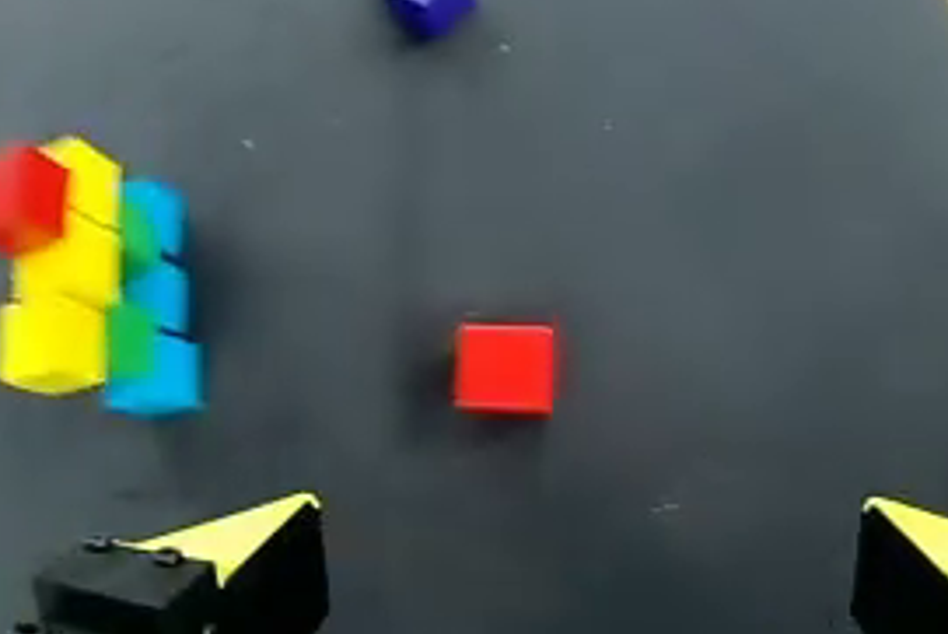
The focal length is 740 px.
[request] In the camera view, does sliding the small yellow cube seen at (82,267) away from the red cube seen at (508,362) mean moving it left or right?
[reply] left
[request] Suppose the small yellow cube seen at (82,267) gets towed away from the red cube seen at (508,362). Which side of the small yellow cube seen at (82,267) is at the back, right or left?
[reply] right
